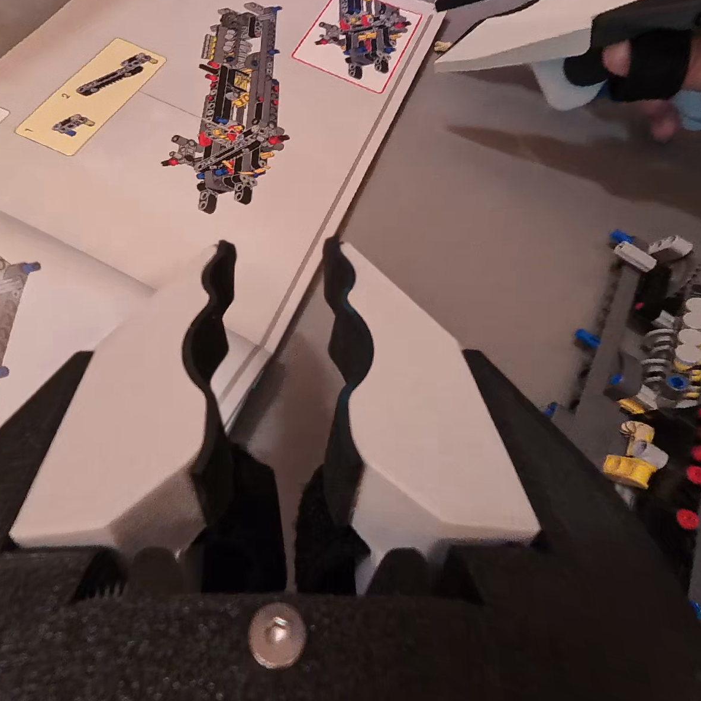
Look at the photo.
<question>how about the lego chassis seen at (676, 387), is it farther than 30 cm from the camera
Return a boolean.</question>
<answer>false</answer>
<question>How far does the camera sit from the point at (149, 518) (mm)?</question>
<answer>around 65 mm</answer>
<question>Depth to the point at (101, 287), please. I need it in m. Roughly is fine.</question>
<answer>around 0.17 m</answer>
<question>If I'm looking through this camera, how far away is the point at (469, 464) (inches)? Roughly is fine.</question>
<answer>around 3 in</answer>
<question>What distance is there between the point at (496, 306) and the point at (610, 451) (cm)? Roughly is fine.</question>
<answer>around 7 cm</answer>
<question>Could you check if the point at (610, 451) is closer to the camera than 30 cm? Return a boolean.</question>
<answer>true</answer>
